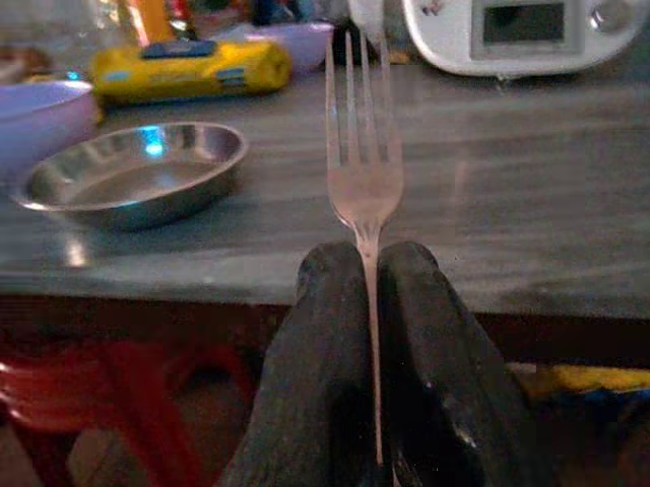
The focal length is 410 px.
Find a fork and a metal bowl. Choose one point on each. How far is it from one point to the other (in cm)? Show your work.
Fork: at (367, 187), depth ≈ 12.2 cm
Metal bowl: at (143, 177), depth ≈ 33.1 cm
Gap across the image ≈ 16.3 cm
Depth gap = 33.1 − 12.2 = 20.9 cm
Distance = √(gap across the image² + depth gap²) = √(16.3² + 20.9²) = 26.5 cm
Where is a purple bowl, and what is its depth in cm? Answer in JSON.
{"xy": [46, 117], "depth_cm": 33.3}
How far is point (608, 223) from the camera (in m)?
0.246
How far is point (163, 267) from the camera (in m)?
0.240
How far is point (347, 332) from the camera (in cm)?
6.5
